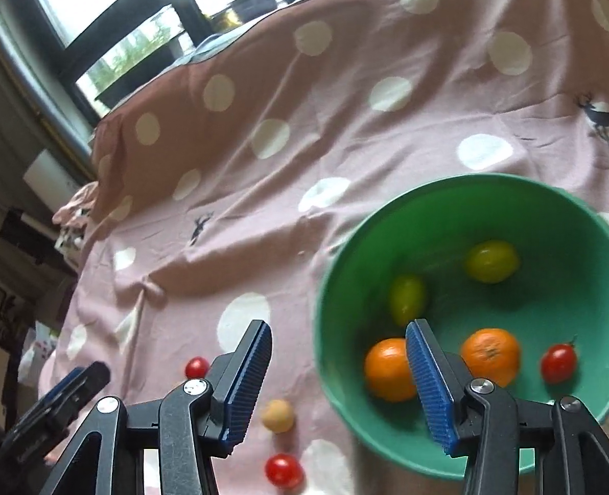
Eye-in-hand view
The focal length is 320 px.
Guess how far the surface at (112, 87) is from the lens. Report lengths in inches.
About 43.3 inches.
Give me the depth of the surface at (494, 432). Report lengths in inches.
About 2.1 inches.
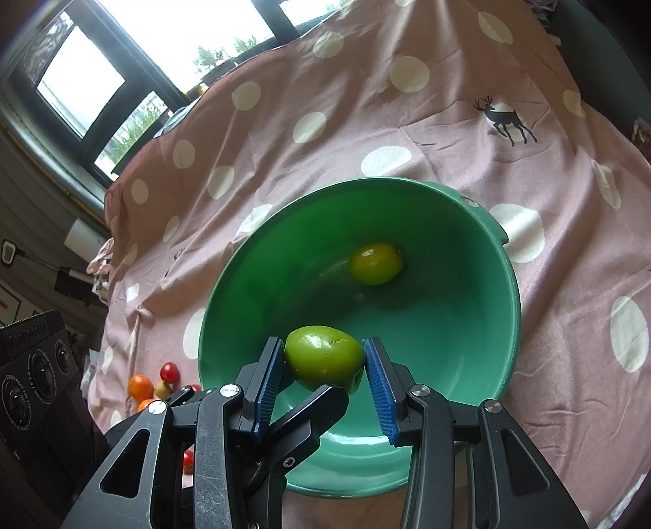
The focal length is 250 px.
Guess how far the surface at (147, 243) is from the lens. Report lengths in inches.
About 21.8 inches.
Give me the depth of the surface at (203, 158). Report lengths in inches.
About 18.3 inches.
